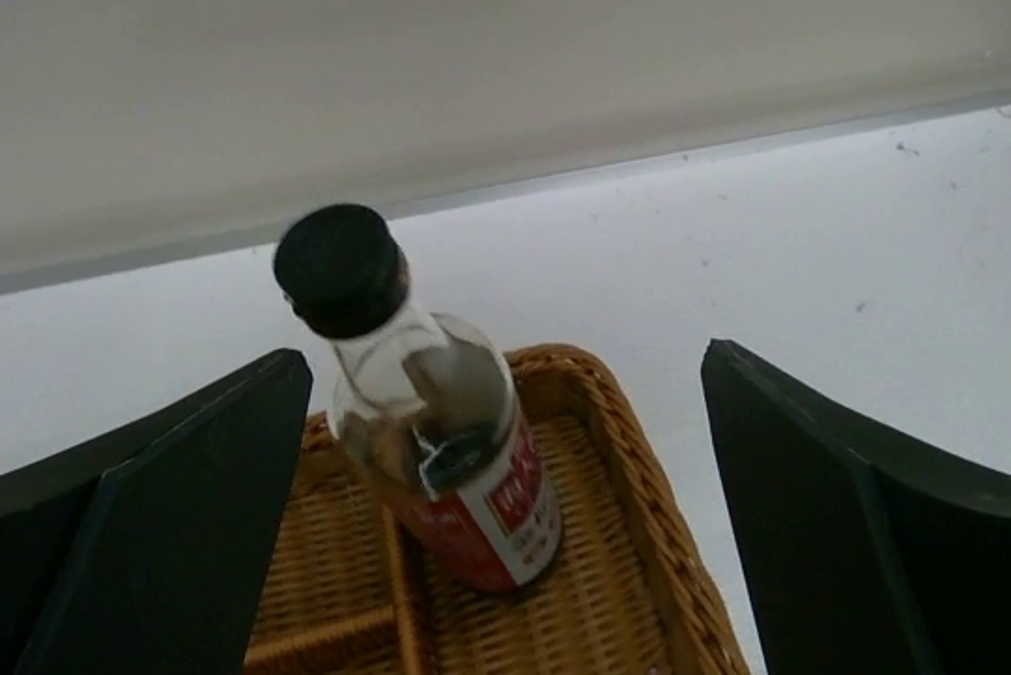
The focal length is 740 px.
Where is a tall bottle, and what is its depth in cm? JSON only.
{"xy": [427, 419], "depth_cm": 23.0}
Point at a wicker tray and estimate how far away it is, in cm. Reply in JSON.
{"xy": [365, 625], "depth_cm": 31.9}
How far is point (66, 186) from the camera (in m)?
0.515
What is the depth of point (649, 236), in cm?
49.6
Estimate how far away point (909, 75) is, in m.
0.525
